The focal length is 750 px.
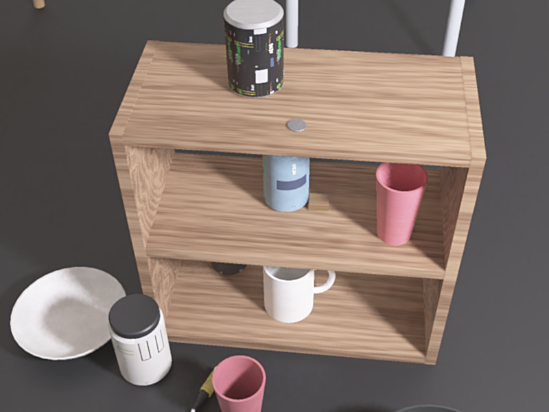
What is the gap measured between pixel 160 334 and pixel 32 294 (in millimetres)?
287

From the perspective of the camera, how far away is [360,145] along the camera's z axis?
0.914 m

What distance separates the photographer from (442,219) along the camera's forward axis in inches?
43.93

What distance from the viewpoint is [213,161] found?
1214 mm

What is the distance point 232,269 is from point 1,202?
510 mm

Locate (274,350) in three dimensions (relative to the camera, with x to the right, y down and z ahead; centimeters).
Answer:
(0.1, 23.5, 122.7)

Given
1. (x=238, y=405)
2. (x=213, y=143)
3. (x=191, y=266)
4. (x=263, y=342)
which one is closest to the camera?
(x=213, y=143)

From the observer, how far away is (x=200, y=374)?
3.928 feet

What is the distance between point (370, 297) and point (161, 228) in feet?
1.278

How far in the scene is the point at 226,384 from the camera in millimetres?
1115

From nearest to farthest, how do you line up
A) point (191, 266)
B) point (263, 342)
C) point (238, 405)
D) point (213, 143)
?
point (213, 143) → point (238, 405) → point (263, 342) → point (191, 266)

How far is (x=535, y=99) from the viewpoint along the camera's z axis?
5.547 ft

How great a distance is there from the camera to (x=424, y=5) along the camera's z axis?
1.983 m

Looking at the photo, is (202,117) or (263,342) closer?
(202,117)

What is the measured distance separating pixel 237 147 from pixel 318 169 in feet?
0.965

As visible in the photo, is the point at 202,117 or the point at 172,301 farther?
the point at 172,301

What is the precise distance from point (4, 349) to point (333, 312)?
1.784 feet

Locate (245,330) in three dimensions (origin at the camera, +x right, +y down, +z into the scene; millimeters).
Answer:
(-48, 204, 1236)

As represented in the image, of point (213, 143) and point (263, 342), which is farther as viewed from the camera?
point (263, 342)

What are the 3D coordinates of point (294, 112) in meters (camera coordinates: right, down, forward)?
(0.026, -0.119, 0.962)

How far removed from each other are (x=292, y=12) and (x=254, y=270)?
73.5 centimetres

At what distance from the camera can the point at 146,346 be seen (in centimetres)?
111.1

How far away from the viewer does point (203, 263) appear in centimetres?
133.9
